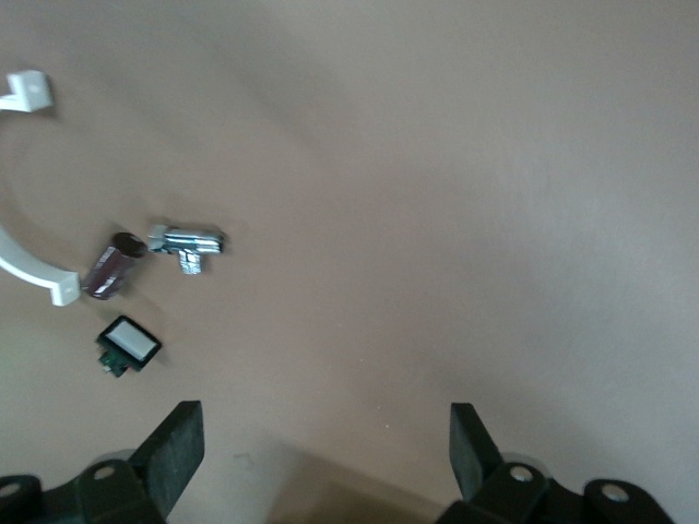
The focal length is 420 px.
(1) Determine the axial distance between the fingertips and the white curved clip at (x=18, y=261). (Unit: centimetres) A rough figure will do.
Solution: 22cm
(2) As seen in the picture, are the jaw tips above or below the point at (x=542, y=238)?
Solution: below
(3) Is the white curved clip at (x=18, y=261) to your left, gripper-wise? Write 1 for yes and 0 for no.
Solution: 1
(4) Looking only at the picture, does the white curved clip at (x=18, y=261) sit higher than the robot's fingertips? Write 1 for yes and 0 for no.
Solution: 1
